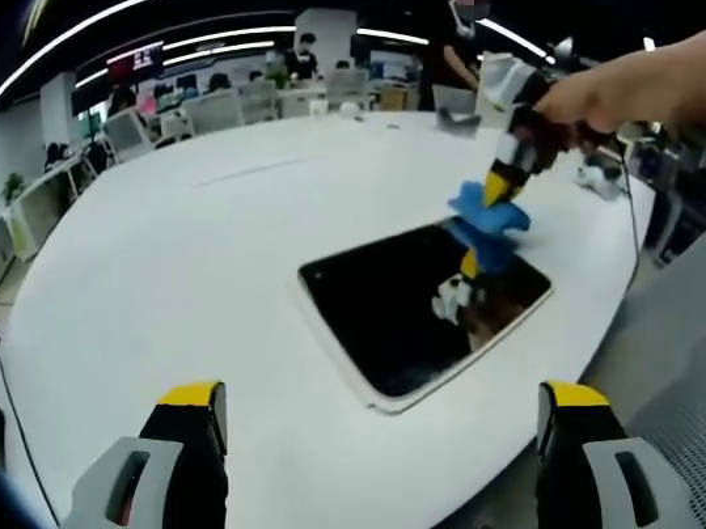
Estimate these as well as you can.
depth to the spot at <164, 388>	6.5 inches
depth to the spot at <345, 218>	14.0 inches
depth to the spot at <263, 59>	158.4 inches
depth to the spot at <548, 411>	2.9 inches
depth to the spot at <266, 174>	19.3 inches
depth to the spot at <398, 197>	16.2 inches
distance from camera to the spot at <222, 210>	15.0 inches
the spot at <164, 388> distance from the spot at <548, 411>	9.5 inches
